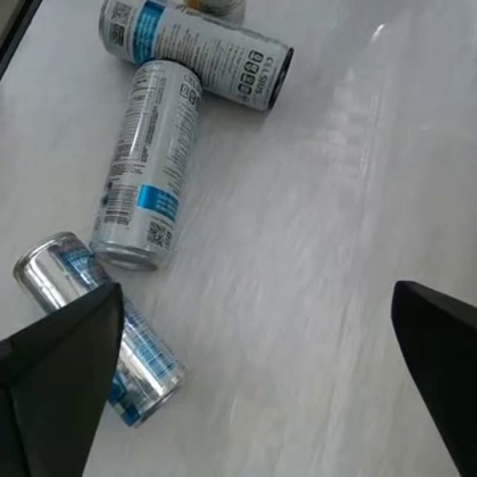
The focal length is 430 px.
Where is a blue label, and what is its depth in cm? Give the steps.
Location: (157, 200)
Opposite edges: (139, 193), (177, 210)
Size in pixels = √((177 − 139)² + (210 − 193)²) = 42 px
True size ≈ 2.9 cm
Depth = focal length × true size ÷ size in pixels = 430 × 2.9 ÷ 42 = 29.7 cm
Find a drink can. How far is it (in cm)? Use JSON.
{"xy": [133, 240], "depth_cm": 29.2}
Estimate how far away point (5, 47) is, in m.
0.40
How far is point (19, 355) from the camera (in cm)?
6.8
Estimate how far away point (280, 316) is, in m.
0.34
